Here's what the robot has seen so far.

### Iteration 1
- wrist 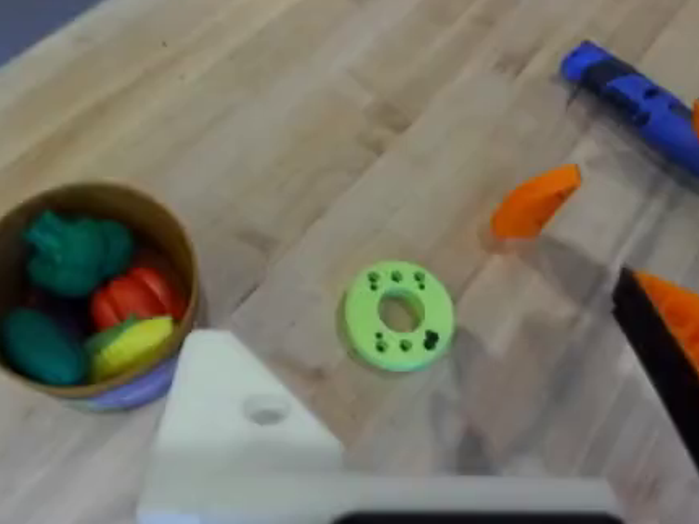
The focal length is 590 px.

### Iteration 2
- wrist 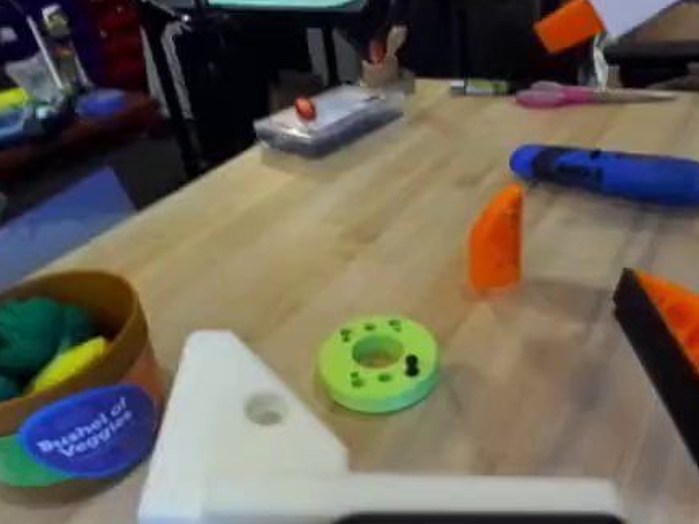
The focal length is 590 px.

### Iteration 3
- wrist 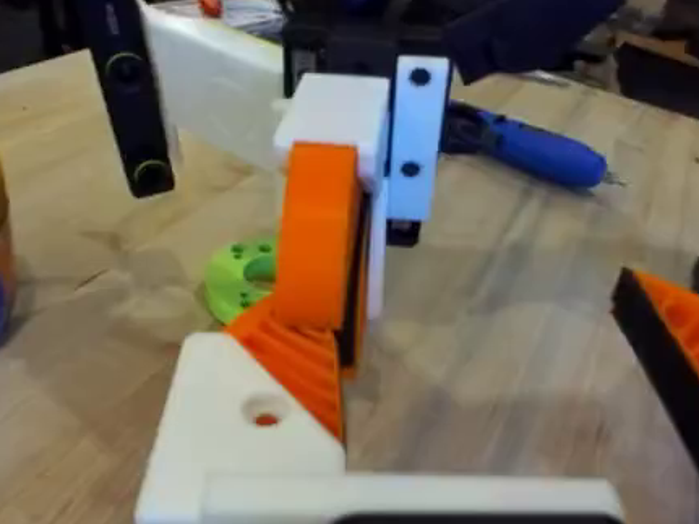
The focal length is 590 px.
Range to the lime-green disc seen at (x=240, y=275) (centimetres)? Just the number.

39.7

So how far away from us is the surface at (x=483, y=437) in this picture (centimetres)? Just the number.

34.8

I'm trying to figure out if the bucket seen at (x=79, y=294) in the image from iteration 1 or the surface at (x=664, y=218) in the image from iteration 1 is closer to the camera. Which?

bucket seen at (x=79, y=294) in the image from iteration 1

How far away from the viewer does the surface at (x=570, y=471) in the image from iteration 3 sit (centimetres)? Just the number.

33.8

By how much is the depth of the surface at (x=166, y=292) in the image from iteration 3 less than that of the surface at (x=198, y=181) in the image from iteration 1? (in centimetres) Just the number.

11.5

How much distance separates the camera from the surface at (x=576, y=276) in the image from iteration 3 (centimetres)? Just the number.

49.0

